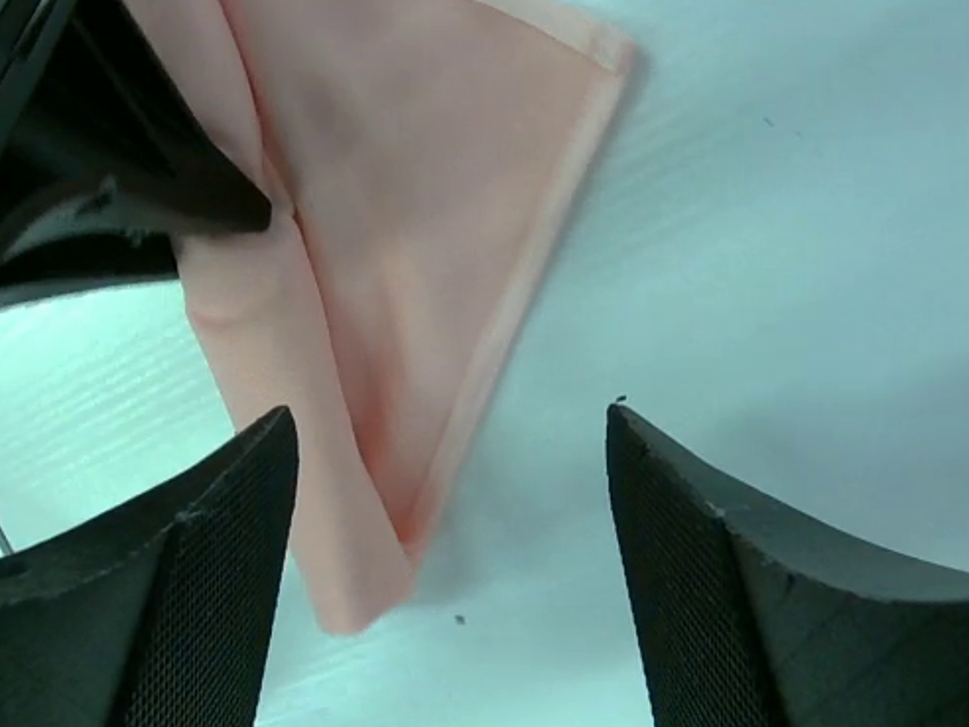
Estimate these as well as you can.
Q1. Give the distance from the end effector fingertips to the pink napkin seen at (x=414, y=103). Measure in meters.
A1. 0.104

